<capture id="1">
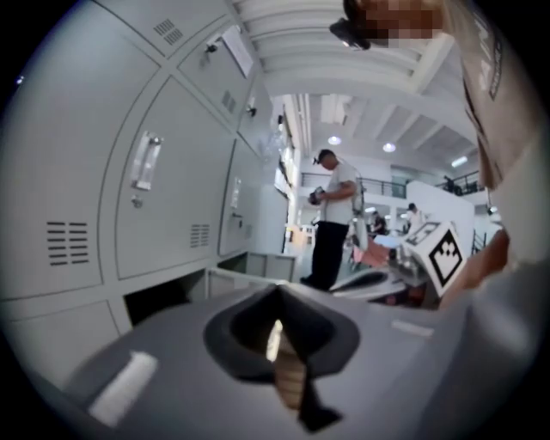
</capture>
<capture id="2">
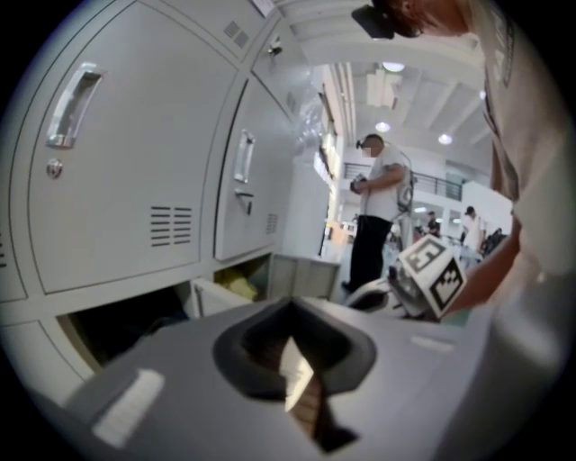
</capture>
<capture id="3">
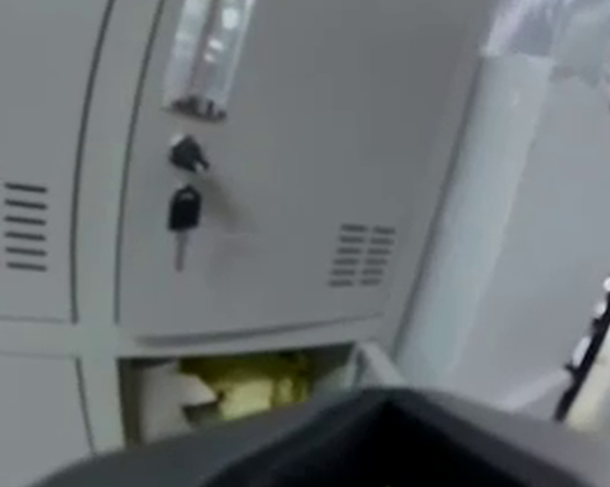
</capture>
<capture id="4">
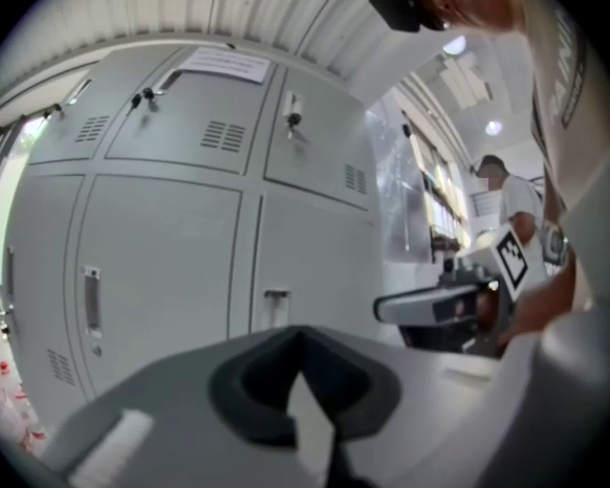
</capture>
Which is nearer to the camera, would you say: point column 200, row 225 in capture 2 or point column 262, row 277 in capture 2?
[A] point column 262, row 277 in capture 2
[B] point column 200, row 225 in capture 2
B

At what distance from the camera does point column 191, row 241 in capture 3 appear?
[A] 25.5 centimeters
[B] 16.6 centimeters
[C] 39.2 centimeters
A

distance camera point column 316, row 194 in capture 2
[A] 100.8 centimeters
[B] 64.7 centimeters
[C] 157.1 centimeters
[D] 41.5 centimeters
B

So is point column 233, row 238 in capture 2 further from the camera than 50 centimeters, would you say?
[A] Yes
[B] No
B

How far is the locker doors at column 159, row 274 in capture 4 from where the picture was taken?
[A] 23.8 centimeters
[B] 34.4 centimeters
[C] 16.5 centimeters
C

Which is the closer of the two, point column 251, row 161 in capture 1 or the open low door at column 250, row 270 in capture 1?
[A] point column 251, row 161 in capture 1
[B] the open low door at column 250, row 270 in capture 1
A

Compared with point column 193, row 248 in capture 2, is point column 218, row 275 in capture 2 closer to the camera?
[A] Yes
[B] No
B

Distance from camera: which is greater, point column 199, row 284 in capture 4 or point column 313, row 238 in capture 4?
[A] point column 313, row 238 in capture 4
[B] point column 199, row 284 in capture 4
A

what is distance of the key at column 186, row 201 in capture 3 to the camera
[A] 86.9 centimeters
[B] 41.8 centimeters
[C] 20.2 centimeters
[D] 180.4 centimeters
C

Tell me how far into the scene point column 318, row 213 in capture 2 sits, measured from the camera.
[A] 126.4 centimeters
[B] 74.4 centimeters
B

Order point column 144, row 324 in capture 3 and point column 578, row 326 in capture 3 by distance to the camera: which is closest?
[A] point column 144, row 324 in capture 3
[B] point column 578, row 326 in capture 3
A

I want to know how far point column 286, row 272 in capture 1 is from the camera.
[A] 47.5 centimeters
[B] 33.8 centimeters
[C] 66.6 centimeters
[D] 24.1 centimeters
C

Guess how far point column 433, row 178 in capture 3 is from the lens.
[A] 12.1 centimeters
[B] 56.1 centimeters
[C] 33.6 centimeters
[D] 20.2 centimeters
C

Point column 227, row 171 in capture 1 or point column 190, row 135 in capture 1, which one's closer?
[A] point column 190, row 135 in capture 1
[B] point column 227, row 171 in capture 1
A

